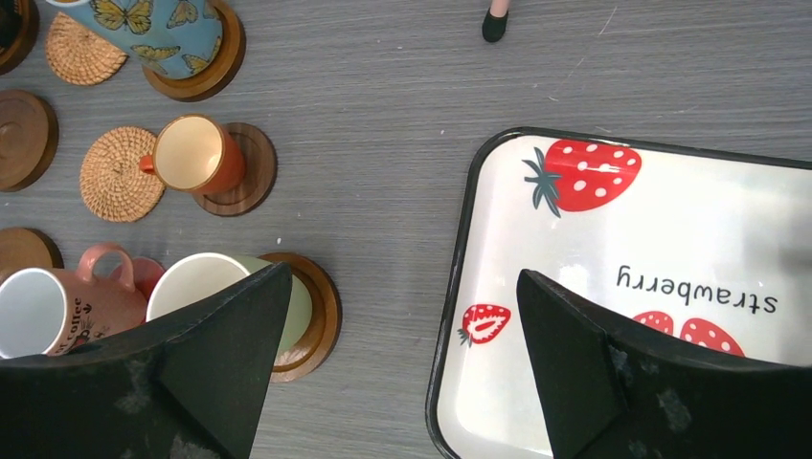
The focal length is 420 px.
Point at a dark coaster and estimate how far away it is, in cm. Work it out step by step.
Location: (29, 128)
Edge pixels: (29, 93), (29, 185)
Size in pixels = 185 - 93 = 92 px
True size ≈ 9.8 cm
Depth = focal length × true size / size in pixels = 420 × 9.8 / 92 = 44.7 cm
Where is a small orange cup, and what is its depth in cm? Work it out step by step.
Location: (195, 162)
Edge pixels: (179, 189), (219, 125)
Size in pixels = √((219 - 179)² + (189 - 125)²) = 75 px
True size ≈ 6.0 cm
Depth = focal length × true size / size in pixels = 420 × 6.0 / 75 = 33.6 cm
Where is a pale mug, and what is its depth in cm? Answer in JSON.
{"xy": [204, 273], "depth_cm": 27.0}
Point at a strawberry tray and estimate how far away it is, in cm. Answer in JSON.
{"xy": [664, 227], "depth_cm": 31.3}
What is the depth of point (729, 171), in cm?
30.7
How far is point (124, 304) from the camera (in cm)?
34.8
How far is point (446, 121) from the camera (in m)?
0.359
